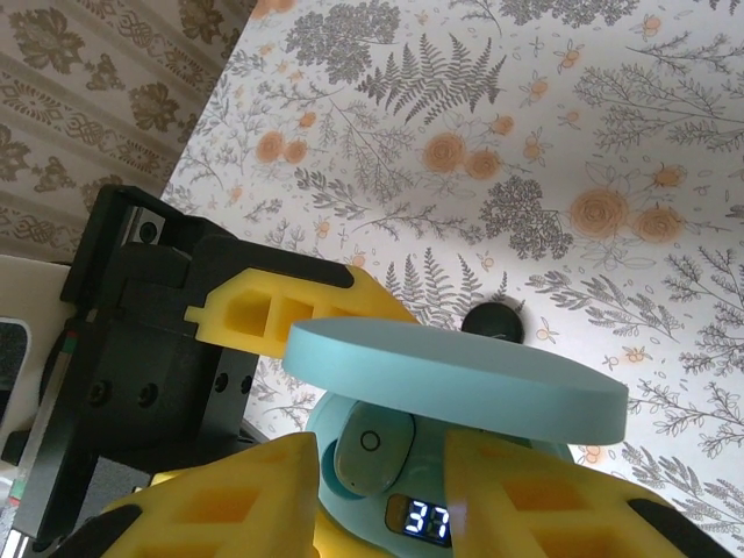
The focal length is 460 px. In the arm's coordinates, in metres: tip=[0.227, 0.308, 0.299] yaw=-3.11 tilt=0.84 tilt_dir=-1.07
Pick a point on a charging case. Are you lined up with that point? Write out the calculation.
Charging case: pixel (424, 520)
Spot straight below the gripper: (382, 451)
Offset right in the picture ≈ 0.006 m
Offset up in the picture ≈ -0.014 m
Picture right, in the arm's axes = (cos(yaw), sin(yaw)) = (cos(-3.11), sin(-3.11)) = (-1.000, -0.032)
Picture up, in the arm's axes = (-sin(yaw), cos(yaw)) = (0.032, -1.000)
Move = offset right × picture right + offset up × picture up = 0.006 × (-1.000, -0.032) + (-0.014) × (0.032, -1.000) = (-0.006, 0.014) m
New position = tip + move = (0.227, 0.308) + (-0.006, 0.014) = (0.221, 0.322) m
Length of the move = √((-0.006)² + 0.014²) = 0.015 m
Lined up (within 0.02 m)? 0.015 < 0.02, so yes
